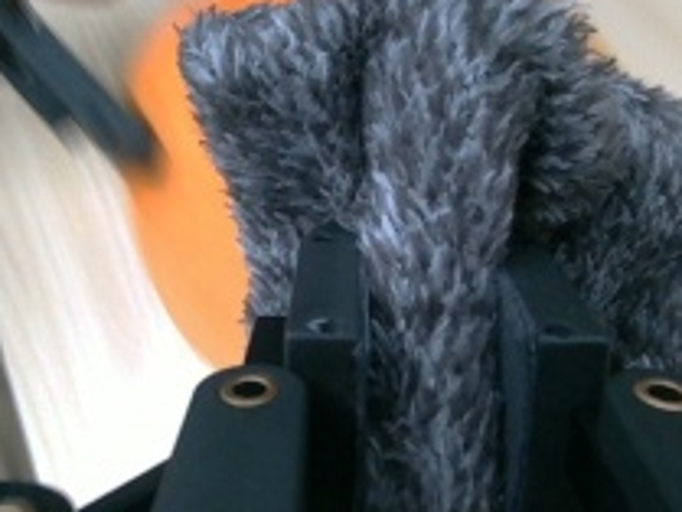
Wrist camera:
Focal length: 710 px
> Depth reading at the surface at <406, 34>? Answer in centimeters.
8.2
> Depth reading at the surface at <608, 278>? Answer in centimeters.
9.6
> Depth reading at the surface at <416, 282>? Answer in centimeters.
8.3
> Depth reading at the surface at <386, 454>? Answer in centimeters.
8.3
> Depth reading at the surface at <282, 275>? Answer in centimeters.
9.9
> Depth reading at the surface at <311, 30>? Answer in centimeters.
8.4
